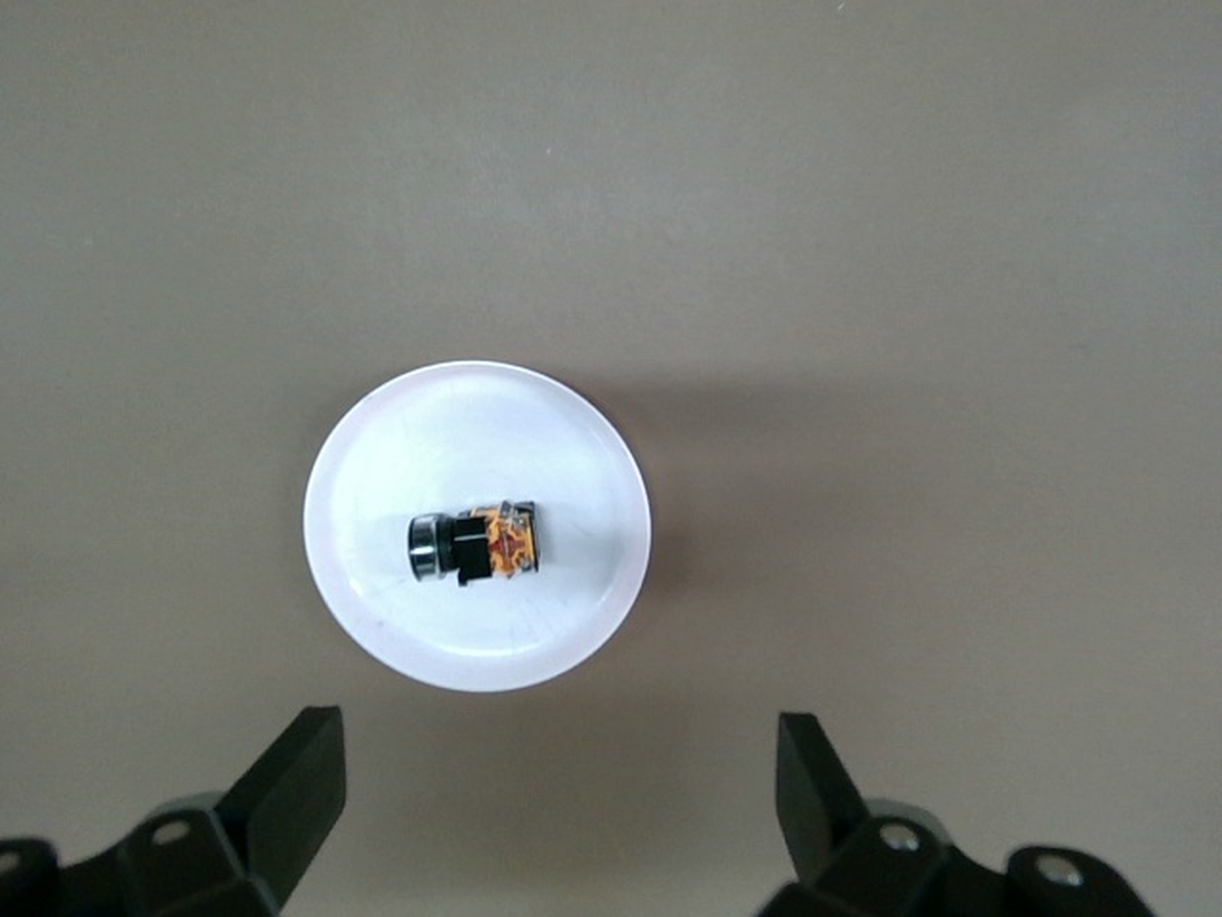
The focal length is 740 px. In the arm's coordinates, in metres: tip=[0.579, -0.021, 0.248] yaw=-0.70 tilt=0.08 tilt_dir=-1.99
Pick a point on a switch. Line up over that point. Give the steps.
Switch: pixel (478, 545)
Going straight down, the gripper lands at: (581, 485)
Gap right in the picture ~ -0.054 m
Gap up in the picture ~ -0.024 m
Picture right, in the arm's axes = (cos(yaw), sin(yaw)) = (cos(-0.70), sin(-0.70)) = (0.765, -0.644)
Picture up, in the arm's axes = (-sin(yaw), cos(yaw)) = (0.644, 0.765)
Move = gap right * picture right + gap up * picture up = -0.054 * (0.765, -0.644) + (-0.024) * (0.644, 0.765) = (-0.057, 0.016) m
Target = tip + move = (0.579, -0.021) + (-0.057, 0.016) = (0.522, -0.005) m
Length of the move = sqrt((-0.057)**2 + 0.016**2) = 0.059 m
Already lined up (within 0.02 m)? 0.059 >= 0.02, so no
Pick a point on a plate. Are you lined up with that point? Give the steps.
Plate: pixel (554, 436)
Going straight down, the gripper lands at: (581, 485)
Gap right in the picture ~ -0.014 m
Gap up in the picture ~ 0.027 m
Picture right, in the arm's axes = (cos(yaw), sin(yaw)) = (cos(-0.70), sin(-0.70)) = (0.765, -0.644)
Picture up, in the arm's axes = (-sin(yaw), cos(yaw)) = (0.644, 0.765)
Move = gap right * picture right + gap up * picture up = -0.014 * (0.765, -0.644) + 0.027 * (0.644, 0.765) = (0.007, 0.030) m
Target = tip + move = (0.579, -0.021) + (0.007, 0.030) = (0.586, 0.009) m
Length of the move = sqrt(0.007**2 + 0.030**2) = 0.031 m
Lined up (within 0.02 m)? 0.031 >= 0.02, so no
